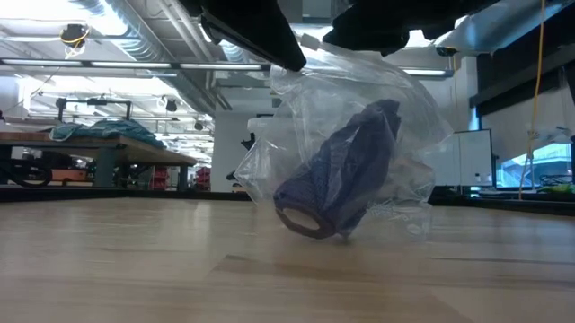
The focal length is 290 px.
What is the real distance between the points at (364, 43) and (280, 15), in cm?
8.9
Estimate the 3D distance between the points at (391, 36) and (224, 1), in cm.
15.5
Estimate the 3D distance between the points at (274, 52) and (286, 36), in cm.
1.4
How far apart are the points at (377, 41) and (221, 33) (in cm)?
13.7
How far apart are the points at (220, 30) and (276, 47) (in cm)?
4.7
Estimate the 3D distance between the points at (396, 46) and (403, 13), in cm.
6.5
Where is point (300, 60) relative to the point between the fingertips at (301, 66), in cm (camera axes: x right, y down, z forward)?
-0.1, -0.3, -0.6
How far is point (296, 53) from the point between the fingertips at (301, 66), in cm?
1.2
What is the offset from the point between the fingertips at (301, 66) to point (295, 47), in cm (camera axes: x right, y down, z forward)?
-0.5, -1.1, -1.0
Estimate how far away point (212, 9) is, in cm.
18.5
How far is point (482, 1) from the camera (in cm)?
17.5
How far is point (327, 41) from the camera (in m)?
0.254
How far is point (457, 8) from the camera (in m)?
0.188
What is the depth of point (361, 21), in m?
0.210
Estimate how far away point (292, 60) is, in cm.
22.1
